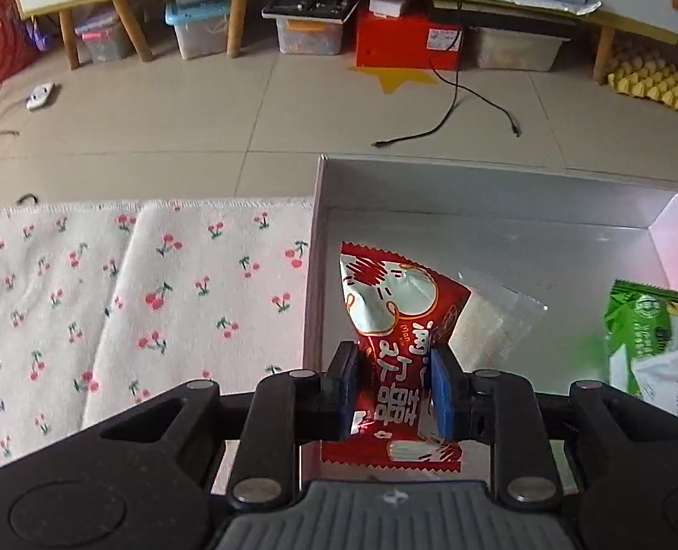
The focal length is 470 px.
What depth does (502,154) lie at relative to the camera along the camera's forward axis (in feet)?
2.61

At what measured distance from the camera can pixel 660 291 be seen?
218mm

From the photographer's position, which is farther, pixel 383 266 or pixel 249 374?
pixel 249 374

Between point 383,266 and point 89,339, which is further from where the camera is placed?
point 89,339

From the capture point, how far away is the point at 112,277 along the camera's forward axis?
0.873 ft

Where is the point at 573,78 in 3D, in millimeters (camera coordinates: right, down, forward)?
(556, -471, 942)

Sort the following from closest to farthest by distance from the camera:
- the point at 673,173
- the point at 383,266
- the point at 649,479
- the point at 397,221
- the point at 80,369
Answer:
the point at 649,479 → the point at 383,266 → the point at 80,369 → the point at 397,221 → the point at 673,173

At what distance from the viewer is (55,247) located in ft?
0.91

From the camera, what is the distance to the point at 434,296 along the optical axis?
6.40 inches

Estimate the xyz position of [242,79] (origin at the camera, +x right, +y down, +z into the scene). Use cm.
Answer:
(-21.6, -41.2, 92.0)

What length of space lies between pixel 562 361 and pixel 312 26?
0.88 meters

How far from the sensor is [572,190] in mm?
270

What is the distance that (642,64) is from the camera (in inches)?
37.08

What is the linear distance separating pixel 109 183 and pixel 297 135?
0.36m

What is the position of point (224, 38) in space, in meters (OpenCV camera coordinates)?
(-0.274, -0.530, 0.942)

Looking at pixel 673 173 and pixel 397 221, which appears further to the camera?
pixel 673 173

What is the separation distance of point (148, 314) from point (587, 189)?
28.3 centimetres

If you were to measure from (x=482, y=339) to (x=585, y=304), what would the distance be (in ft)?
0.30

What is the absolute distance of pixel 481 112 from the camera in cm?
86.0

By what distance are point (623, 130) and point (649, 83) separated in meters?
0.23

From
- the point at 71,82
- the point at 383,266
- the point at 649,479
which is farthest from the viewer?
the point at 71,82

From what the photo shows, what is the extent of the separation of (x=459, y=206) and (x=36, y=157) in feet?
3.00

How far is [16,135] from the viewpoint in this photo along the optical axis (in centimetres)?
84.6
